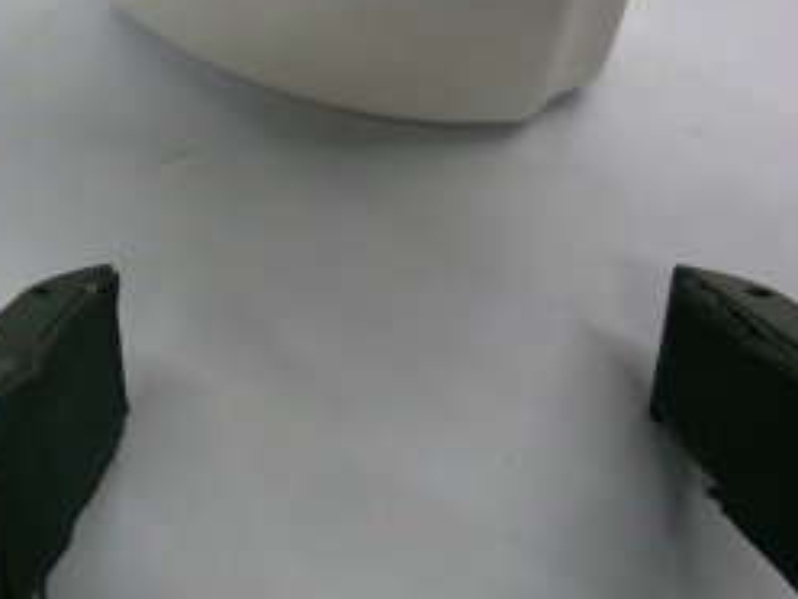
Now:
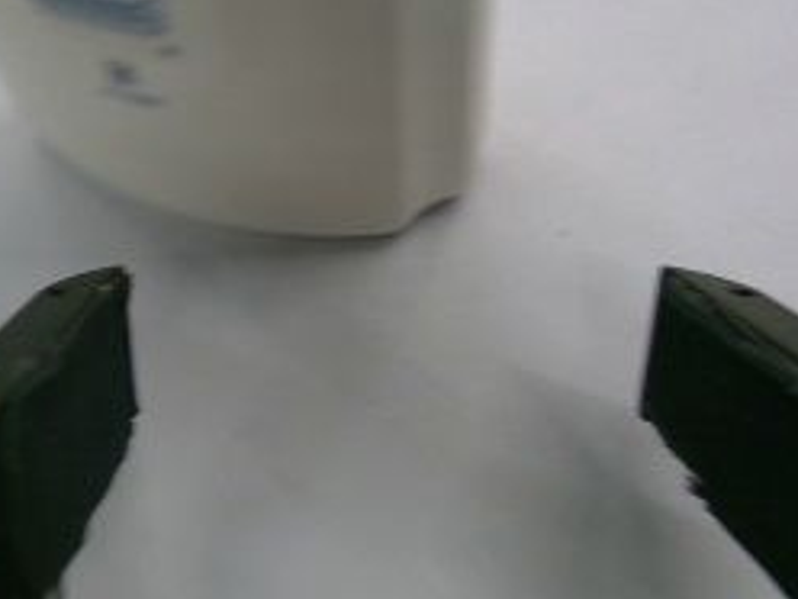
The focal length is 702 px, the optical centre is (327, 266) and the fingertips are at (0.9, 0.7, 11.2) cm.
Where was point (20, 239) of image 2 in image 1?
[87, 119]
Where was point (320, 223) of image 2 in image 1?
[443, 104]
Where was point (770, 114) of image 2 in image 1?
out of view
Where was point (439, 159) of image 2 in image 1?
[587, 42]
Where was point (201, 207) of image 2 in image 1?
[306, 85]
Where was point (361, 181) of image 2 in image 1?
[501, 64]
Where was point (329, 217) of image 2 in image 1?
[456, 96]
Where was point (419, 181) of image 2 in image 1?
[563, 66]
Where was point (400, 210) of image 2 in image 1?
[535, 93]
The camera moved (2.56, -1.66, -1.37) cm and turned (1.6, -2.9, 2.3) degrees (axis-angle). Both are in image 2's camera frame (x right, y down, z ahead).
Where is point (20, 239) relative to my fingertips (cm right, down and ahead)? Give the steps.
In image 1: (87, 119)
Lens distortion: small
With the camera's turn undone = (87, 119) rotated by (-1.6, 2.9, -2.3) degrees = (122, 150)
Parallax in x = 122 − 20 = 102 px
Pixels from centre = 122 − 327 = -205 px
Depth = (focal length × move right − pixels from centre × move ahead) / parallax = (702 × 2.56 − (-205) × (-1.37)) / 102 = (1797.12 − 280.85) / 102 = 1516.27 / 102 = 14.9 cm
Right of the camera = (x − centre x) × depth / focal length = (20 − 327) × 14.9 / 702 = -6.5 cm
Down from the camera = (y − centre y) × depth / focal length = (239 − 266) × 14.9 / 702 = -0.6 cm
Offset = (right, down, depth) − fingertips = (-6.5, -0.6, 14.9) − (0.9, 0.7, 11.2) = (-7.4, -1.3, 3.7) cm
Between the fingers? no
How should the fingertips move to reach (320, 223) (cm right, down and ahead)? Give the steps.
In image 1: (443, 104)
Lens distortion: small
With the camera's turn undone = (443, 104) rotated by (-1.6, 2.9, -2.3) degrees = (473, 118)
Parallax in x = 473 − 320 = 153 px
Pixels from centre = 473 − 327 = 146 px
Depth = (focal length × move right − pixels from centre × move ahead) / parallax = (702 × 2.56 − 146 × (-1.37)) / 153 = (1797.12 − (-200.02)) / 153 = 1997.14 / 153 = 13.1 cm
Right of the camera = (x − centre x) × depth / focal length = (320 − 327) × 13.1 / 702 = -0.1 cm
Down from the camera = (y − centre y) × depth / focal length = (223 − 266) × 13.1 / 702 = -0.8 cm
Offset = (right, down, depth) − fingertips = (-0.1, -0.8, 13.1) − (0.9, 0.7, 11.2) = (-1.0, -1.5, 1.9) cm
Between the fingers? no
